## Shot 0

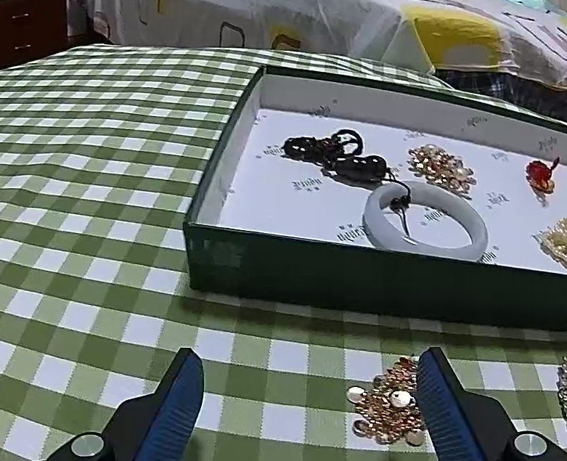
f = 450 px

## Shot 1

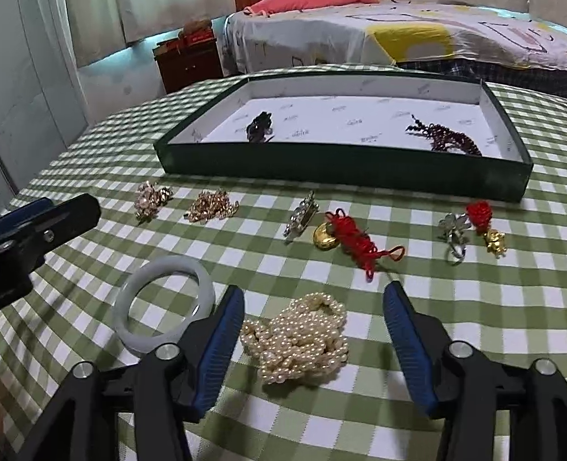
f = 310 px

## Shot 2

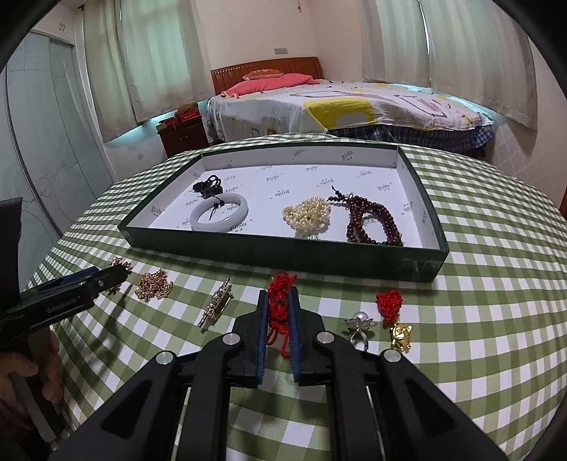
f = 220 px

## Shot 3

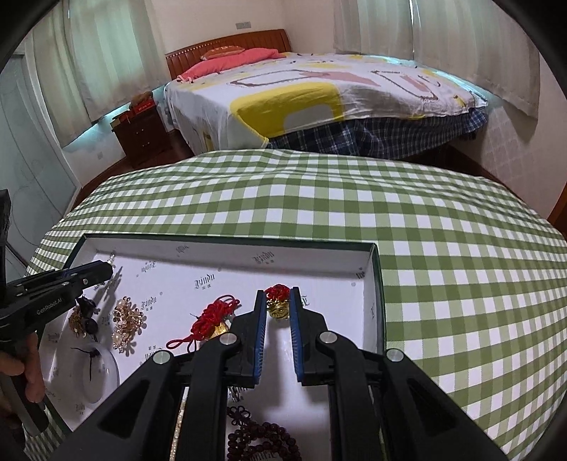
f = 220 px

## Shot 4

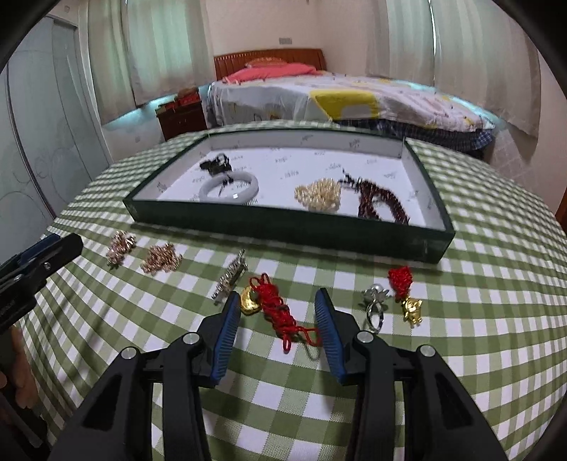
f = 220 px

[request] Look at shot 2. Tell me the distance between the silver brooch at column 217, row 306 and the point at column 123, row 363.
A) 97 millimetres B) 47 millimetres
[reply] A) 97 millimetres
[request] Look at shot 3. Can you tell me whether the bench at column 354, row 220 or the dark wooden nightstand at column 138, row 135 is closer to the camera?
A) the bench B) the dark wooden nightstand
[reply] A) the bench
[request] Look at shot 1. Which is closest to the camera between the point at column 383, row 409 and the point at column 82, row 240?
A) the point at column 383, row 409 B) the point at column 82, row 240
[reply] A) the point at column 383, row 409
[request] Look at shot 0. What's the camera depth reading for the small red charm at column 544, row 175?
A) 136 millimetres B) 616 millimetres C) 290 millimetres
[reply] C) 290 millimetres
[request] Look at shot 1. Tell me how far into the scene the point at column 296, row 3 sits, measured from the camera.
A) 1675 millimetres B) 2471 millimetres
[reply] A) 1675 millimetres
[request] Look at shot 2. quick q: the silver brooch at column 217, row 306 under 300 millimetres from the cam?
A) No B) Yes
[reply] B) Yes
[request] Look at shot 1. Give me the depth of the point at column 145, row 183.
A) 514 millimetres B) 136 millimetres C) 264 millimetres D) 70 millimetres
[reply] C) 264 millimetres
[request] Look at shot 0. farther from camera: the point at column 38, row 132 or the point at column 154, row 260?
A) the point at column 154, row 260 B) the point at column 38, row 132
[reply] B) the point at column 38, row 132
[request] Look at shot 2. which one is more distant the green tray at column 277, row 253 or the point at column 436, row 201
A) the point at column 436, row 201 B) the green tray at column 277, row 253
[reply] A) the point at column 436, row 201
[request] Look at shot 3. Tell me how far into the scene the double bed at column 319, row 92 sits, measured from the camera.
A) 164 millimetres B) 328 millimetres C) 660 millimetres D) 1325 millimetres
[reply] B) 328 millimetres
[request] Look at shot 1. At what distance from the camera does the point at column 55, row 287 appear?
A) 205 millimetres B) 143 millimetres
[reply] A) 205 millimetres
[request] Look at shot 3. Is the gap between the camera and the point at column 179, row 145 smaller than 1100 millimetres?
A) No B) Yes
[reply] A) No
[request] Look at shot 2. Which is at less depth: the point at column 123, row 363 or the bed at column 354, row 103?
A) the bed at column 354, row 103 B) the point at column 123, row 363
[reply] B) the point at column 123, row 363
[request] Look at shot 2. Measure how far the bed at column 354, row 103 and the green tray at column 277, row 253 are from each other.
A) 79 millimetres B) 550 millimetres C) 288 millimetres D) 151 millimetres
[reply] B) 550 millimetres
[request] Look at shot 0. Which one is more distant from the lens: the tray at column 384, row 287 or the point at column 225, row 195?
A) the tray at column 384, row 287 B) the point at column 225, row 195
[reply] B) the point at column 225, row 195
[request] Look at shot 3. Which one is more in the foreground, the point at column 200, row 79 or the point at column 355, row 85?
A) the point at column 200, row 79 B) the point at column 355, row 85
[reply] B) the point at column 355, row 85
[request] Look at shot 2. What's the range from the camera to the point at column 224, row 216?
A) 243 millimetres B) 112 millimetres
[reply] A) 243 millimetres
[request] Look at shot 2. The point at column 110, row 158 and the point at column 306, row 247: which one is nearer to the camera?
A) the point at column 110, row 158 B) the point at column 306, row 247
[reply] B) the point at column 306, row 247
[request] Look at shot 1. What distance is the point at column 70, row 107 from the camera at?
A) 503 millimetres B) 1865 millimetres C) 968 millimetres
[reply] B) 1865 millimetres
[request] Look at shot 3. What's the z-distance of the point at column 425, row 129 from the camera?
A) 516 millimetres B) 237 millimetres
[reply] A) 516 millimetres
